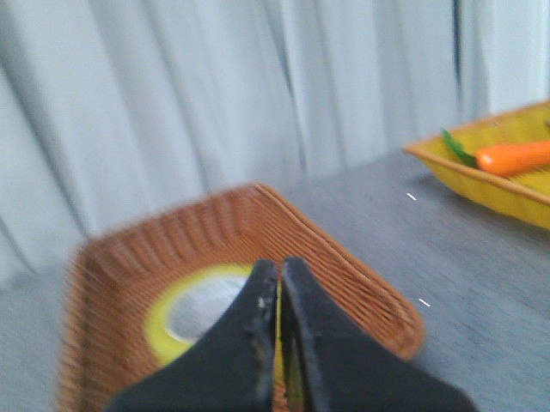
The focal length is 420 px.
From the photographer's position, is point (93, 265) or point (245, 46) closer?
point (93, 265)

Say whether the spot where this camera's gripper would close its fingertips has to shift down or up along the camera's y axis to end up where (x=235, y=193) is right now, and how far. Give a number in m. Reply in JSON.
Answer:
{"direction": "up", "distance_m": 0.027}

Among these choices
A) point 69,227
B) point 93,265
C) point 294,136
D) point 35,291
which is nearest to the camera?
point 93,265

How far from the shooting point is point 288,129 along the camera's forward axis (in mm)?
661

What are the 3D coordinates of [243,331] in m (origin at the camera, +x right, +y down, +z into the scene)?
(-0.005, 0.024, 0.072)

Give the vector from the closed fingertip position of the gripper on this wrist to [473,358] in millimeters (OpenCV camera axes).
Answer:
(151, 96, 210)

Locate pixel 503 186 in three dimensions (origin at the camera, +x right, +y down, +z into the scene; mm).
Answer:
(231, -2, 434)

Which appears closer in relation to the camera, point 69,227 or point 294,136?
point 69,227

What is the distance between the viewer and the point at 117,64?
549 mm

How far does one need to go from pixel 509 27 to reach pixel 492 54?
0.172 ft

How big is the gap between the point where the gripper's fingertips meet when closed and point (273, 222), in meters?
0.375

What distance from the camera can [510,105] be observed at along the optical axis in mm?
837

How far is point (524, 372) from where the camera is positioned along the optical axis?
30.5 centimetres

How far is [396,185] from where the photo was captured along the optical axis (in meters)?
0.631

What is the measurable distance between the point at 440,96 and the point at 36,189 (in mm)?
679

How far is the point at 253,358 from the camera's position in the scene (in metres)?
0.063

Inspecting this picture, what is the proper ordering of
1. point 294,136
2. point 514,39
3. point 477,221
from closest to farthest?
point 477,221 → point 294,136 → point 514,39

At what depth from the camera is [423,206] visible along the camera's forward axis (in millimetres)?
558

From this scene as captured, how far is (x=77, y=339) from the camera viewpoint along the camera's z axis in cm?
33.3

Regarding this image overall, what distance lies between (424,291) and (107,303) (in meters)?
0.311

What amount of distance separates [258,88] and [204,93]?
79 millimetres

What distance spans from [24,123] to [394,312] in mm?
483

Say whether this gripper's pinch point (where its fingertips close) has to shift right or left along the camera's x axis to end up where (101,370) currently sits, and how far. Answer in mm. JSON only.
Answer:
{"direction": "left", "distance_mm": 134}

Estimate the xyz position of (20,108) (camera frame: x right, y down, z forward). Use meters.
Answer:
(-0.311, -0.098, 0.522)

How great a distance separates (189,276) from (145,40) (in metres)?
0.316

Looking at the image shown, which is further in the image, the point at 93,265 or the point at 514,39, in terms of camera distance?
the point at 514,39

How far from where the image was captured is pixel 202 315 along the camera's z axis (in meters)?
0.365
